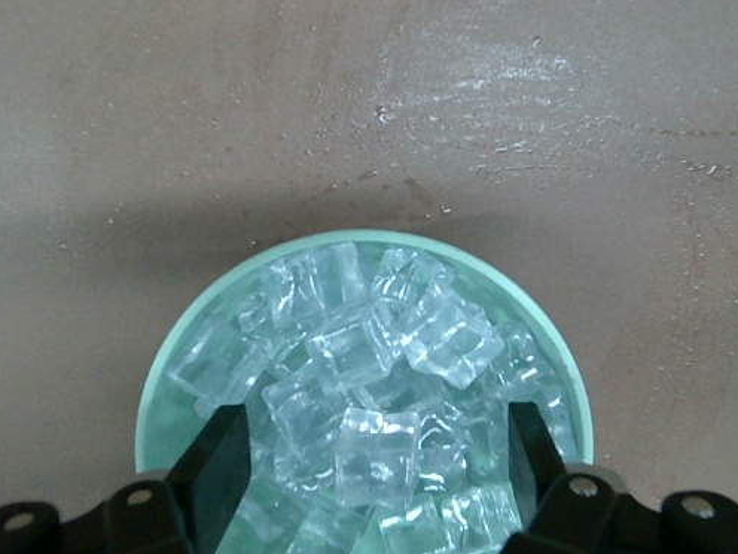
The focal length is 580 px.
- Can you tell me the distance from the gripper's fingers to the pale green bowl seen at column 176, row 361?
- 6.1 cm
